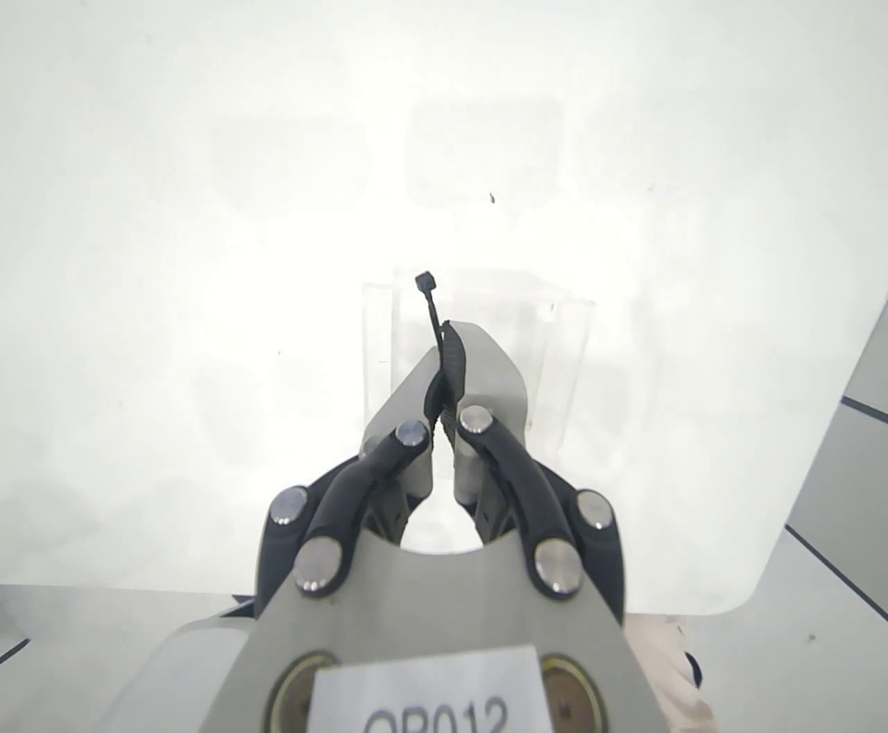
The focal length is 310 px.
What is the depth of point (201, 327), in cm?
17.5
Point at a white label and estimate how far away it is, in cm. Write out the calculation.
Position in the image: (491, 691)
Endpoints: (313, 689), (543, 689)
Size in pixels = 543 - 313 = 230 px
Real size: about 3.3 cm
Distance = focal length * real size / size in pixels = 310 * 3.3 / 230 = 4.4 cm
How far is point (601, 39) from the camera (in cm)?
12.4
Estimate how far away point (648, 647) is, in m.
0.573
